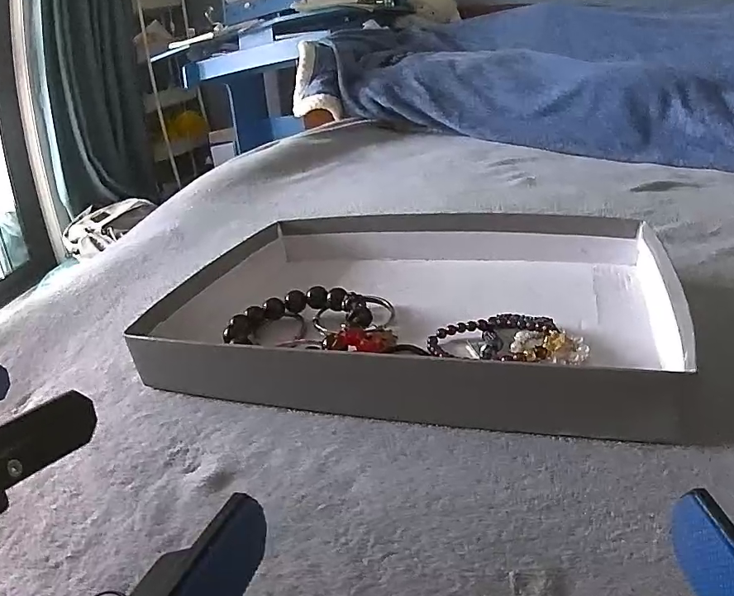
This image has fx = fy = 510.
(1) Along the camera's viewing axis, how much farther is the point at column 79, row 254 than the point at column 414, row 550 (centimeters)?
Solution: 137.8
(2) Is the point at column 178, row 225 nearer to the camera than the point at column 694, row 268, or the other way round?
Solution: point at column 694, row 268
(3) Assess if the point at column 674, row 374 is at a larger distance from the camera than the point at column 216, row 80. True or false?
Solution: False.
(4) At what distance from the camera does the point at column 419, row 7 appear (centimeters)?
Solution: 150.8
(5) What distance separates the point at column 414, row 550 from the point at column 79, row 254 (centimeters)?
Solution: 172.2
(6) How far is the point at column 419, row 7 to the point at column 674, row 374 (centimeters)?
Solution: 168.0
